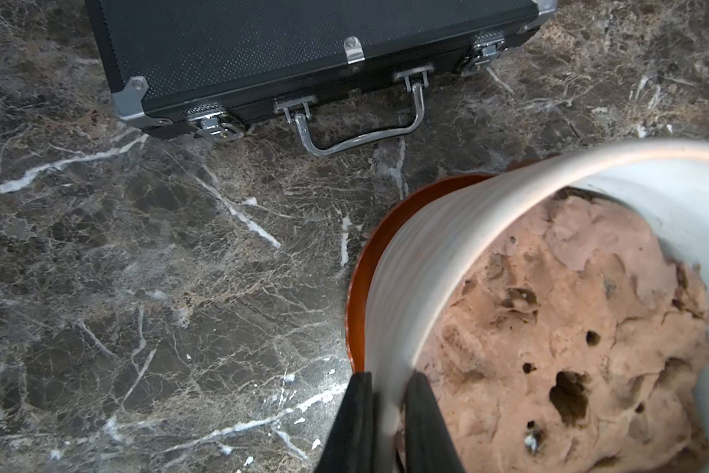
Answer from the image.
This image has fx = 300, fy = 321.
**What forward advance puts the fingertips level with the metal handle?
a: 30 cm
b: 19 cm**
b: 19 cm

**Which way should the end effector shift to line up with the black case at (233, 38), left or right?
a: right
b: left**
b: left

**What direction, left or right, puts the gripper in line with the metal handle?
a: left
b: right**
a: left

